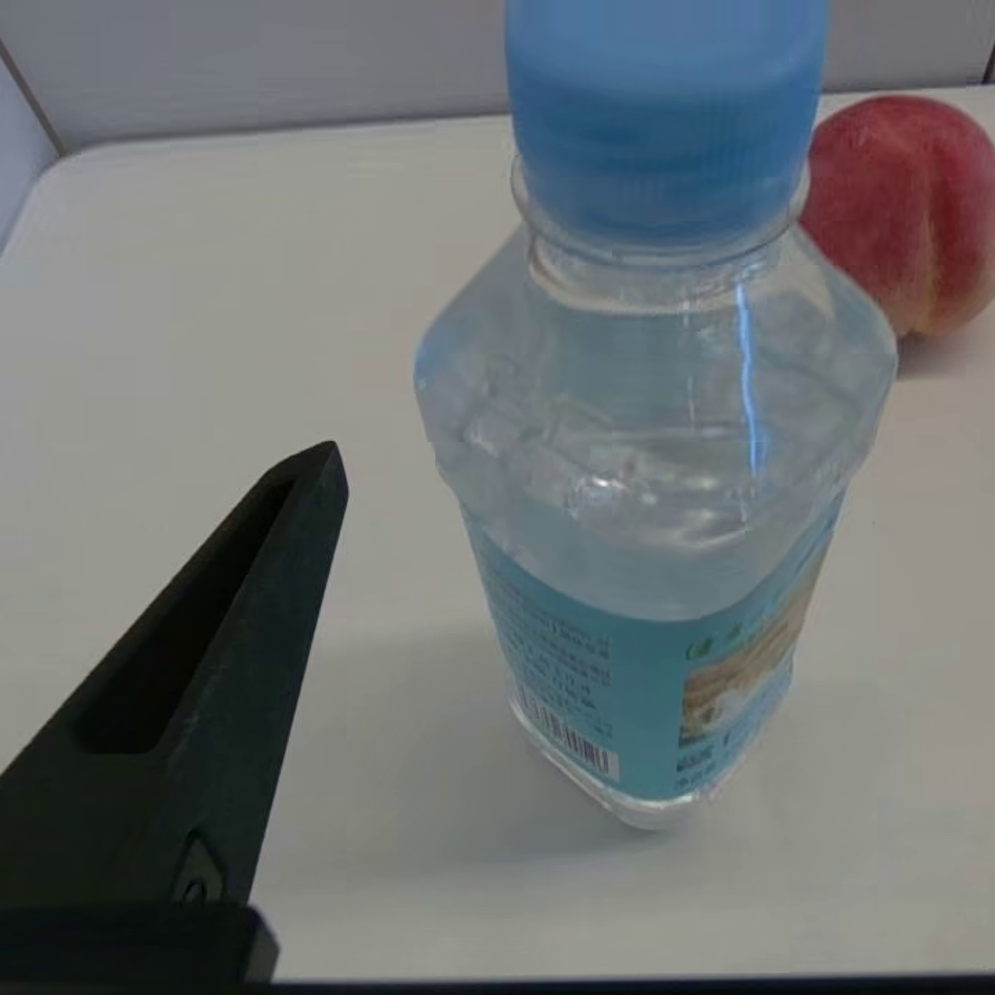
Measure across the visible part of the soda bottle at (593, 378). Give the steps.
Actual size ≈ 6.6 cm
Opposite edges: (425, 335), (869, 449)
Size in the image = √((869 - 425)² + (449 - 335)²) = 458 px
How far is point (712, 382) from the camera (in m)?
0.111
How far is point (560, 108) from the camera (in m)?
0.087
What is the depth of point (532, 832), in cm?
21.0
